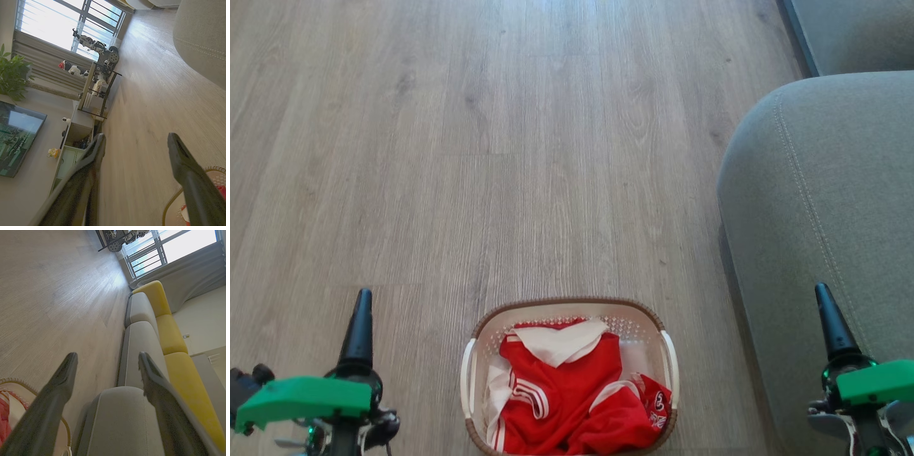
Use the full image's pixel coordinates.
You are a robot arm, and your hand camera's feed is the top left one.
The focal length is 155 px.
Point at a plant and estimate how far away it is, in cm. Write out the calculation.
Position in the image: (8, 74)
Edge pixels: (0, 93), (18, 55)
Apparent size = √((18 - 0)² + (93 - 55)²) = 42 px
Actual size ≈ 86.9 cm
Distance = focal length × actual size / apparent size = 155 × 86.9 / 42 = 320.7 cm
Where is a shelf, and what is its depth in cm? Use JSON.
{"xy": [96, 94], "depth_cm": 282.8}
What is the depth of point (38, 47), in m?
3.448
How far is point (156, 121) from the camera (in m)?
1.043
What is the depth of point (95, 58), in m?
3.718
